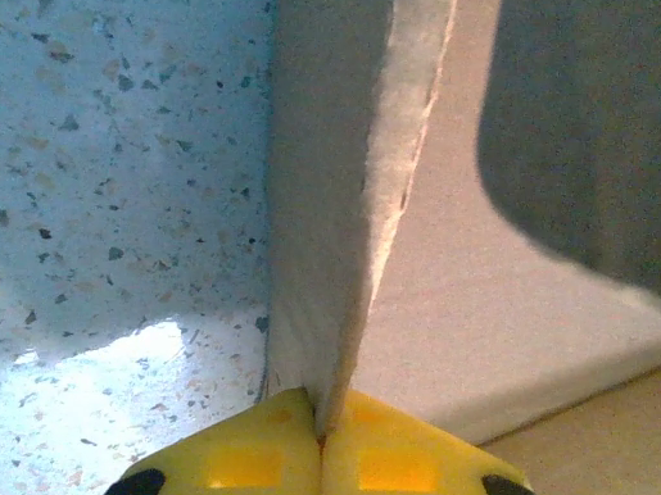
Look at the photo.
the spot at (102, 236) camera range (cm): 9.4
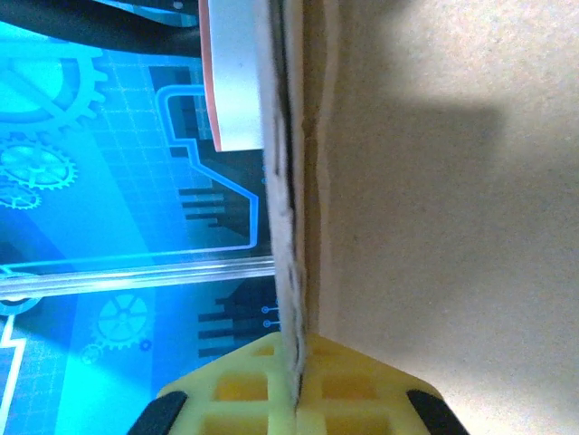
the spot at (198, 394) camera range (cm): 6.3
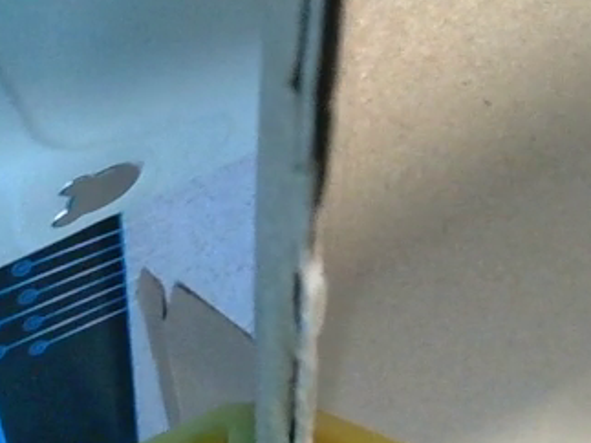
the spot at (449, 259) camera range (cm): 12.1
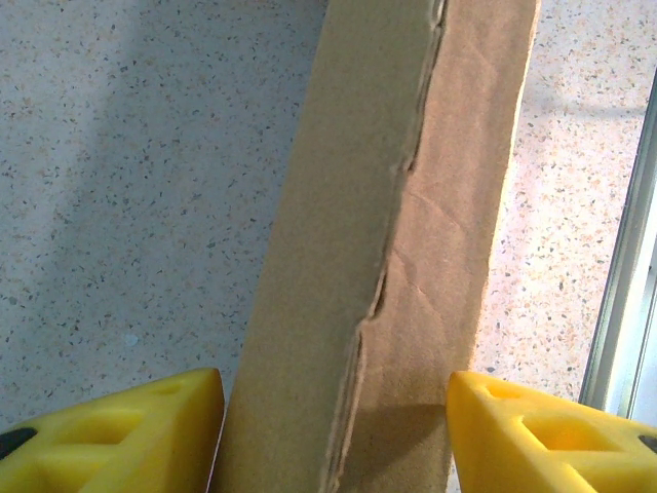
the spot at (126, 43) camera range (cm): 24.9
